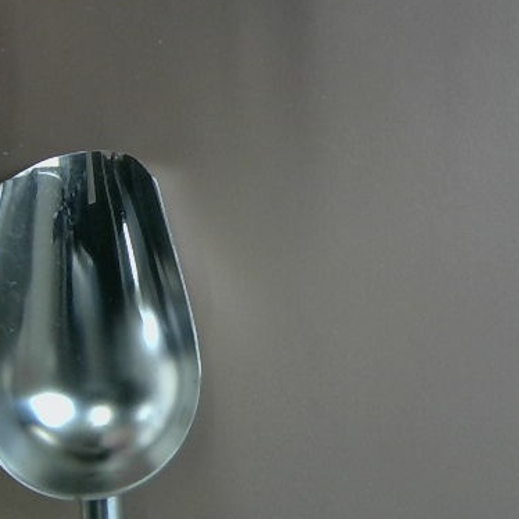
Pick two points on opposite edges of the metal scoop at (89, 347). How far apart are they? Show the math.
True size ≈ 14.9 cm
Edge pixels: (76, 497), (106, 153)
Size in the image = √((106 - 76)² + (497 - 153)²) = 345 px
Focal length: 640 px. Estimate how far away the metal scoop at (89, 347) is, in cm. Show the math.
Distance from the camera = focal length · true size / size in the image = 640 · 14.9 / 345 = 27.6 cm
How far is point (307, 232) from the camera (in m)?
0.306
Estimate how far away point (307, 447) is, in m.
0.319
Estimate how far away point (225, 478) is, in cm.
31.9
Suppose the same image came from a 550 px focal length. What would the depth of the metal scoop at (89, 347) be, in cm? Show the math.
Distance from the camera = focal length · true size / size in the image = 550 · 14.9 / 345 = 23.8 cm
